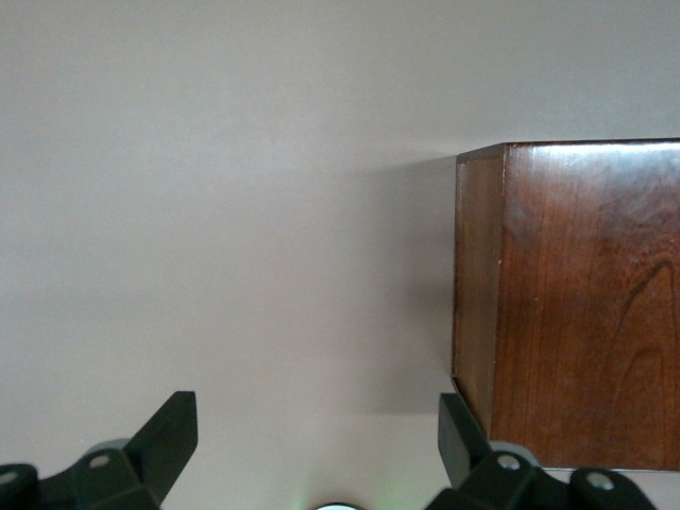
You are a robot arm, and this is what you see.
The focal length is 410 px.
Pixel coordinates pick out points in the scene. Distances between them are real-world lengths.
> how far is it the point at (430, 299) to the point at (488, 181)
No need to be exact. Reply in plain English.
The segment joining the point at (430, 299) and the point at (488, 181) has a length of 9 inches.
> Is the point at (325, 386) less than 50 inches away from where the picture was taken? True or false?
true
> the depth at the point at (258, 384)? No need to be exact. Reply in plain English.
The depth of the point at (258, 384) is 27 inches.
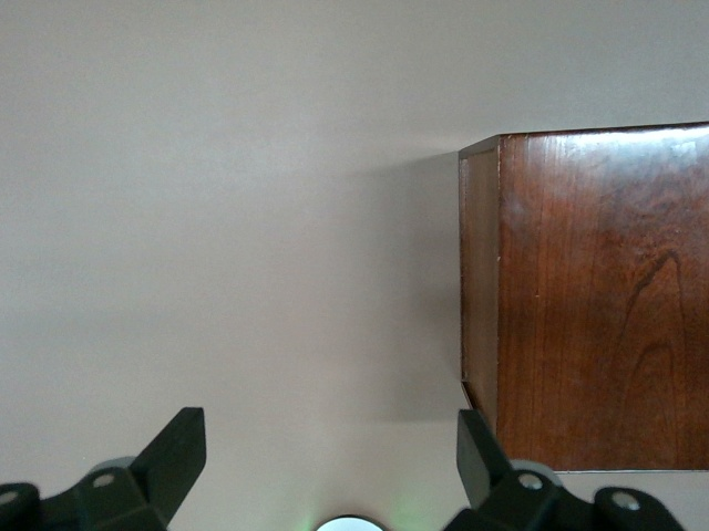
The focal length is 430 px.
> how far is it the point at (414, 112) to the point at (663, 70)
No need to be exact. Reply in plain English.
The segment joining the point at (414, 112) and the point at (663, 70) has a length of 13 inches.
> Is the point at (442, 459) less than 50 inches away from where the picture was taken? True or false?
true
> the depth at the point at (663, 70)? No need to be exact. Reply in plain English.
The depth of the point at (663, 70) is 22 inches.
